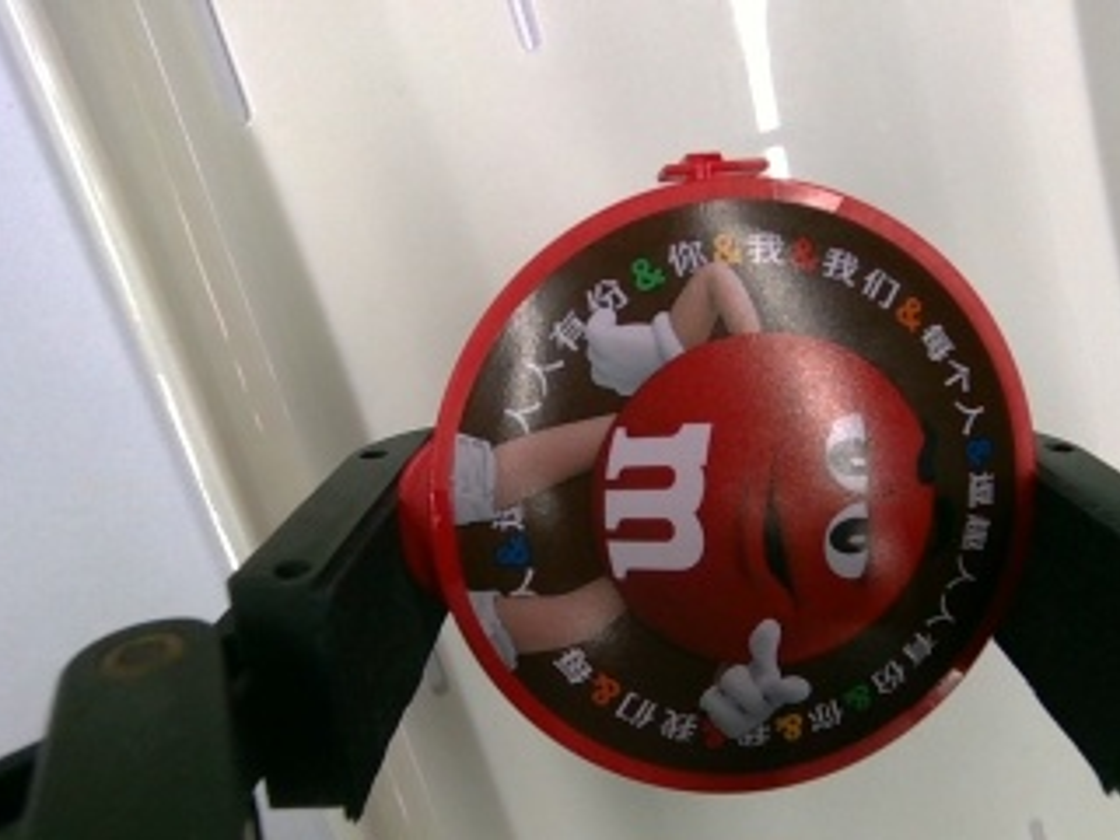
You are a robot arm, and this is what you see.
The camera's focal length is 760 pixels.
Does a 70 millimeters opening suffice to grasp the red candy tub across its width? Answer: yes
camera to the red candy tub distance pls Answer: ~66 millimeters
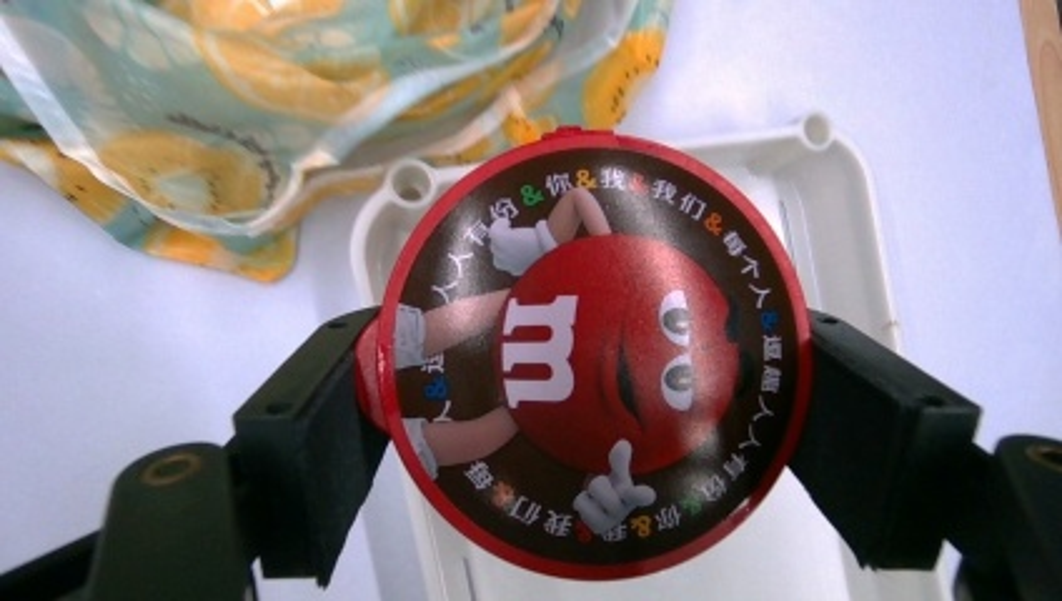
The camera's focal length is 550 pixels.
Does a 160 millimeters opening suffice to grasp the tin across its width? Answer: yes
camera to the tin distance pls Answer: ~78 millimeters
